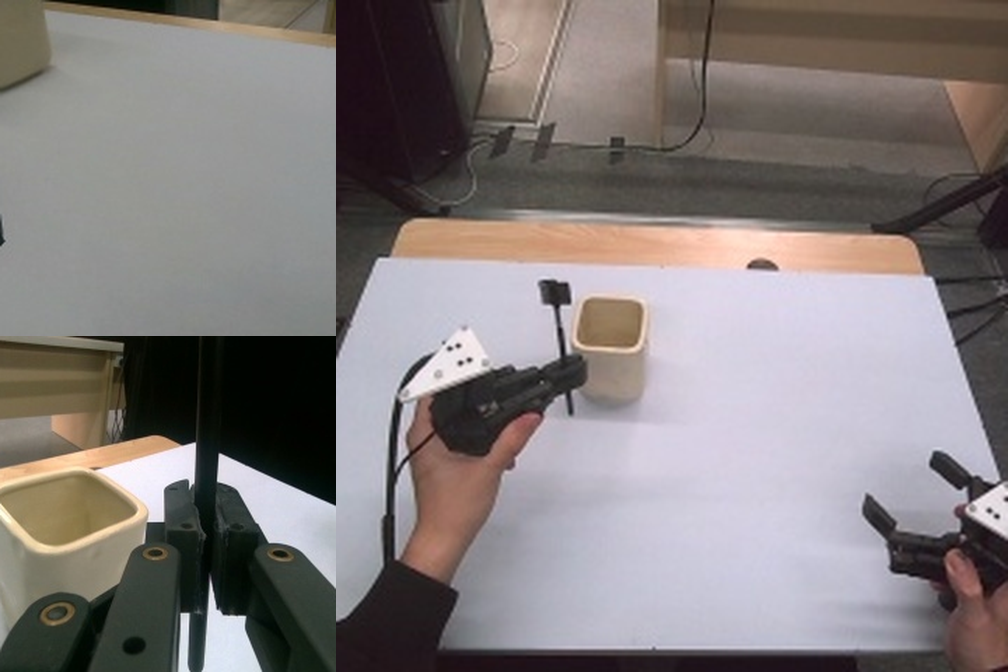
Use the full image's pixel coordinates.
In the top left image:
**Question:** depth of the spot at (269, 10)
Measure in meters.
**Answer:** roughly 2.946 m

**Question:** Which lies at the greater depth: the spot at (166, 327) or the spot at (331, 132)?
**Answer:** the spot at (331, 132)

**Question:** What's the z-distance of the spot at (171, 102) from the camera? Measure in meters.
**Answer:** roughly 0.324 m

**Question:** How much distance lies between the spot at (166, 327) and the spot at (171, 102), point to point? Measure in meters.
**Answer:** roughly 0.197 m

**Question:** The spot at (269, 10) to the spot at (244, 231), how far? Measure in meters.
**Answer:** roughly 3.063 m

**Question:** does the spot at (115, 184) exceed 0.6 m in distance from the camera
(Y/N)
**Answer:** N

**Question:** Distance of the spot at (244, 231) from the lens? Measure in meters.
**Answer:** roughly 0.204 m

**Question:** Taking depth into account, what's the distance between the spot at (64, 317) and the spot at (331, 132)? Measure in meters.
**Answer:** roughly 0.204 m

